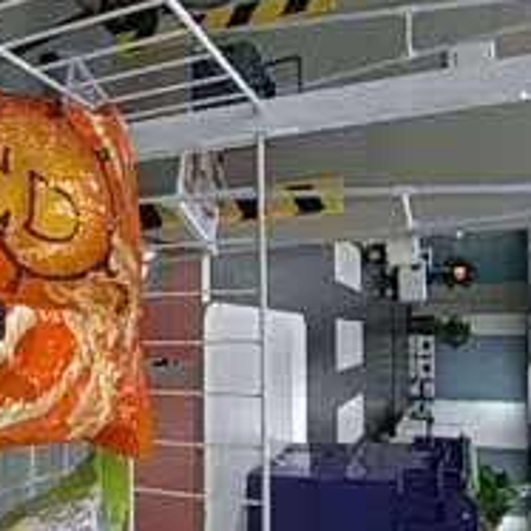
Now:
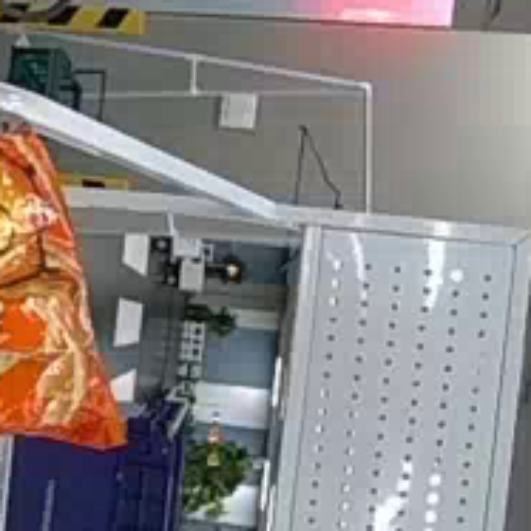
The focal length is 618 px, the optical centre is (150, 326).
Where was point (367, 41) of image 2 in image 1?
out of view
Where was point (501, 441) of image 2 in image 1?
out of view
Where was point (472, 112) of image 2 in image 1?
out of view
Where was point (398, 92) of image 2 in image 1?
out of view
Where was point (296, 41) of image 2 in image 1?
out of view
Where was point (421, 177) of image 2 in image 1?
out of view
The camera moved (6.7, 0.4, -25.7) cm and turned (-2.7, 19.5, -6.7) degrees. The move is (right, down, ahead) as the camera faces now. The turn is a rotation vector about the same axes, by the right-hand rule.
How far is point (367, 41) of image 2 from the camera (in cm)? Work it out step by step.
In image 1: out of view, so can't triangulate
Depth by eye ≈ 214.8 cm
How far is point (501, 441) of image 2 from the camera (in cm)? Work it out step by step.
In image 1: out of view, so can't triangulate
Depth by eye ≈ 53.1 cm
